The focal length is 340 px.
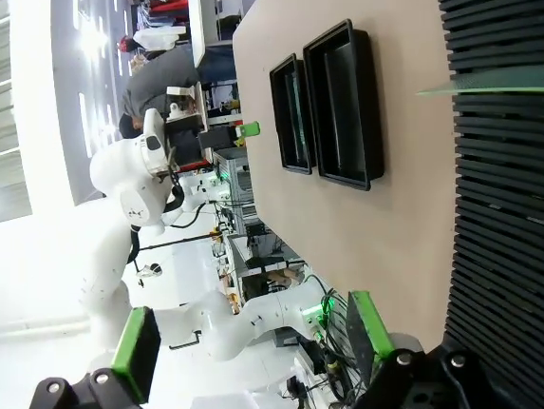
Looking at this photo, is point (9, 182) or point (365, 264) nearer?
point (365, 264)

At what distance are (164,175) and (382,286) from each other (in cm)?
42.4

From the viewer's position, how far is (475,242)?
23.6 cm

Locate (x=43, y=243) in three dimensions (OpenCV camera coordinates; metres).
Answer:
(-3.009, 0.494, 3.811)

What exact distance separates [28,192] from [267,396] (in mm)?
4157

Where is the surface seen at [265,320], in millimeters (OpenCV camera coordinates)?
(-19, 331, 949)

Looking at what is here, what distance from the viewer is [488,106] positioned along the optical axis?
195mm

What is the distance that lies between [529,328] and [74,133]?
16.929 feet

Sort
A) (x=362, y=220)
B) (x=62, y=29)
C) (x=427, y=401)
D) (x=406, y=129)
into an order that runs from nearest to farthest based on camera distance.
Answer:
(x=427, y=401)
(x=406, y=129)
(x=362, y=220)
(x=62, y=29)

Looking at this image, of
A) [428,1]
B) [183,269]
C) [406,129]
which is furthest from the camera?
[183,269]

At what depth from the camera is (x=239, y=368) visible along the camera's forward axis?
343.7cm

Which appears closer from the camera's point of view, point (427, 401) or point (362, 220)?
point (427, 401)

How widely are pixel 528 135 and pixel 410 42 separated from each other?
16.3 centimetres

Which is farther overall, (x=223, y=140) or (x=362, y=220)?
(x=223, y=140)

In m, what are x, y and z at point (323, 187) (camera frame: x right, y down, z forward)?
(0.085, -0.028, 0.565)

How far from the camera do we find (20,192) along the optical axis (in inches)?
144.18

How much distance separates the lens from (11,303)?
3.729 m

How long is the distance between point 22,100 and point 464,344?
4881 millimetres

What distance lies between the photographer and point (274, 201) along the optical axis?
34.33 inches

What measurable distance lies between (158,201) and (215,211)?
2379 mm

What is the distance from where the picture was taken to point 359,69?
0.341m

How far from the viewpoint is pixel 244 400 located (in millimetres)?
1162

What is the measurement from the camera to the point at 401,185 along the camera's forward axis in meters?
0.353
